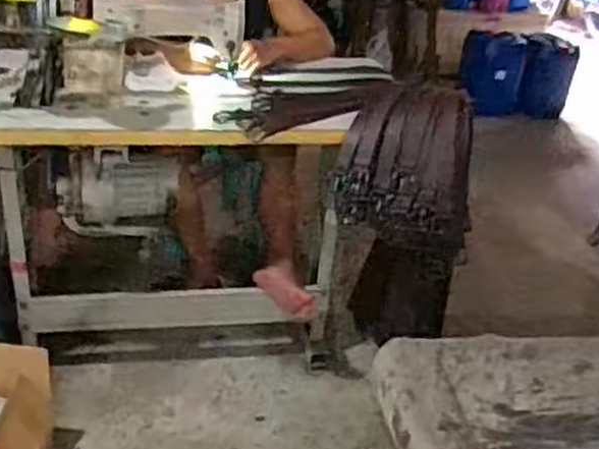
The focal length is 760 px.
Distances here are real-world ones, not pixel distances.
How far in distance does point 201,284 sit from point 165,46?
2.522 ft

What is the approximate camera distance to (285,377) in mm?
2128

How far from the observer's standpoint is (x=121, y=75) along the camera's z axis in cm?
177.4

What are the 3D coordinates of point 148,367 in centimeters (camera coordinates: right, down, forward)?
(-42.5, 40.1, 211.9)

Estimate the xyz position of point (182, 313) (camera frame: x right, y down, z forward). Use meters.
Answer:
(-0.339, 0.258, 2.197)

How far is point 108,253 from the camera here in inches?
80.87

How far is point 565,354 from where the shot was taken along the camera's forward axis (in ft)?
3.353

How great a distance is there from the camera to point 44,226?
6.159 feet

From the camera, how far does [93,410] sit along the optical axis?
6.255 feet

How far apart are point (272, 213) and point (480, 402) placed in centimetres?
133.0

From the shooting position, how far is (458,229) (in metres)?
1.728

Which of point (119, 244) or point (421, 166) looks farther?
point (119, 244)

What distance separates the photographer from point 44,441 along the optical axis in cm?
161.1

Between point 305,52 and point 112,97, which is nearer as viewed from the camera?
point 112,97

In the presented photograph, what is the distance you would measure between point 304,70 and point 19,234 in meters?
0.856

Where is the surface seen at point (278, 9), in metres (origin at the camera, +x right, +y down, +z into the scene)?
(-0.061, -0.622, 2.192)

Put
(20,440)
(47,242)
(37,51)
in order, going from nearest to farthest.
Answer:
(20,440) → (37,51) → (47,242)

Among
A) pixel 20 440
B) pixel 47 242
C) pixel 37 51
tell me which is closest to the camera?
pixel 20 440

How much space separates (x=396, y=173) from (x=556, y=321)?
1193 mm

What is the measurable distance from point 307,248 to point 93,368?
685mm

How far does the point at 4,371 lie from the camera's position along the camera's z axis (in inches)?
65.31

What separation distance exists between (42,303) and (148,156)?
1.752ft
